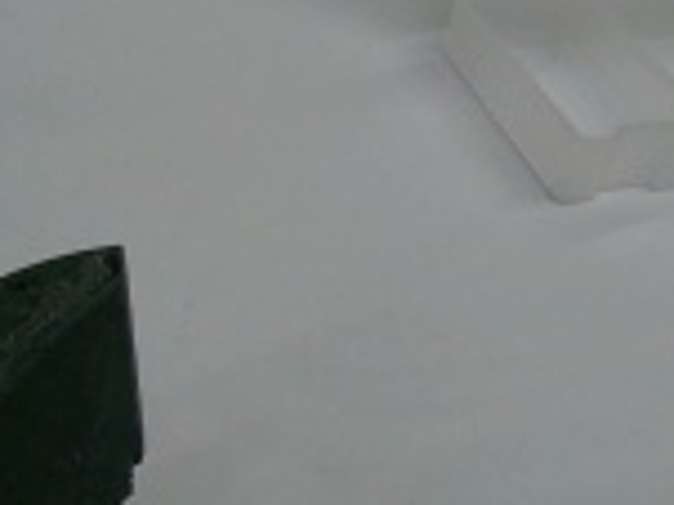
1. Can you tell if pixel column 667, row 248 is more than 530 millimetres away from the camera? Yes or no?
no
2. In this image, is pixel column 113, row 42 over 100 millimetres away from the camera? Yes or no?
yes
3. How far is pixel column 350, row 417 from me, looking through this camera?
180 millimetres
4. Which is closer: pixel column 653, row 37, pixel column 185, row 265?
pixel column 185, row 265
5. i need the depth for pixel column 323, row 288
204 millimetres
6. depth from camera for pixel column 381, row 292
205 millimetres
